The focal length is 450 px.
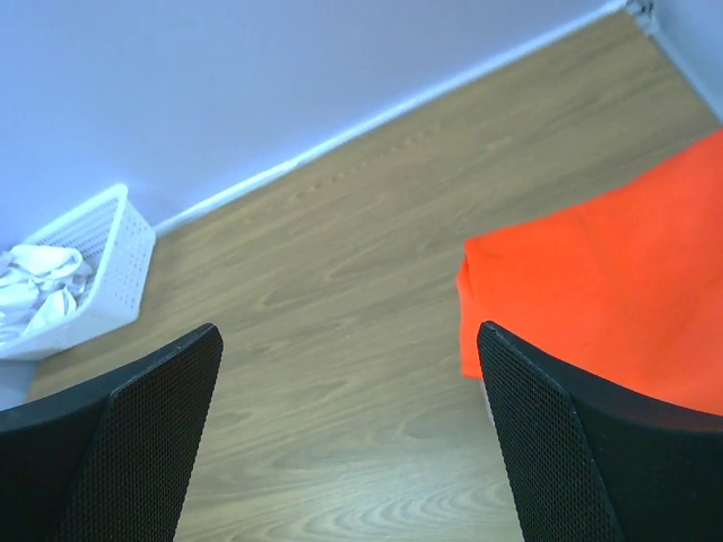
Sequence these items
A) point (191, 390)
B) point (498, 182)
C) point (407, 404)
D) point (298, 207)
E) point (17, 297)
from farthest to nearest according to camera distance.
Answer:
point (17, 297) > point (298, 207) > point (498, 182) > point (407, 404) > point (191, 390)

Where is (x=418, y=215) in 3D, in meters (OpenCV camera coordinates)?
(0.067, -0.072, 0.551)

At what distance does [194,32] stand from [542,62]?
45.1 centimetres

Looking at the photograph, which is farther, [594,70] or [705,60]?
[594,70]

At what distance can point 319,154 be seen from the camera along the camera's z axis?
2.334 feet

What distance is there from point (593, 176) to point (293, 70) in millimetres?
418

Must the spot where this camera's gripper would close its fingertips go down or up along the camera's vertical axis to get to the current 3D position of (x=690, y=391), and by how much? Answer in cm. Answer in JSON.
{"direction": "down", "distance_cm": 5.4}

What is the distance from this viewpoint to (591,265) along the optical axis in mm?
346

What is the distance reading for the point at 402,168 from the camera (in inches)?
23.75

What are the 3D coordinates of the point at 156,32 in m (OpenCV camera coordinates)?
(-0.266, -0.309, 0.561)

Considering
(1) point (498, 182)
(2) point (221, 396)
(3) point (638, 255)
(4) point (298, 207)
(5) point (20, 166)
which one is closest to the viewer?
(3) point (638, 255)

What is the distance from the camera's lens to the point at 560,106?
1.714 ft

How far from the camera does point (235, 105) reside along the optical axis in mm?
658

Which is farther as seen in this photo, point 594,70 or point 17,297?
point 17,297

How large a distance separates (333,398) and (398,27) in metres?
0.476

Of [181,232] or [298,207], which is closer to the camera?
[298,207]

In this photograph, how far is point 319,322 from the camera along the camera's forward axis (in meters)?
0.547

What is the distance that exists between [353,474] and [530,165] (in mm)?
386

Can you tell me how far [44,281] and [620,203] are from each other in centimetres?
96.9

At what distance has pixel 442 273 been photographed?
0.494 meters

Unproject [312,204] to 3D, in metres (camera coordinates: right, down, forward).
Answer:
(-0.077, -0.102, 0.659)

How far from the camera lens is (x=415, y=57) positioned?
615 millimetres

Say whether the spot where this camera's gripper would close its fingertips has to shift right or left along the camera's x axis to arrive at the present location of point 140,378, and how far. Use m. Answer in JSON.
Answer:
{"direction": "left", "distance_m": 0.043}

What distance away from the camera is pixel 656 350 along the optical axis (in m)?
0.292

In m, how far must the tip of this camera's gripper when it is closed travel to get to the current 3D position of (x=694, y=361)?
0.255

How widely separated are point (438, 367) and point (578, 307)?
0.521 feet

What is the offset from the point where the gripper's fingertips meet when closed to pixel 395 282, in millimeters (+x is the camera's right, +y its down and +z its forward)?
(43, -9, 370)
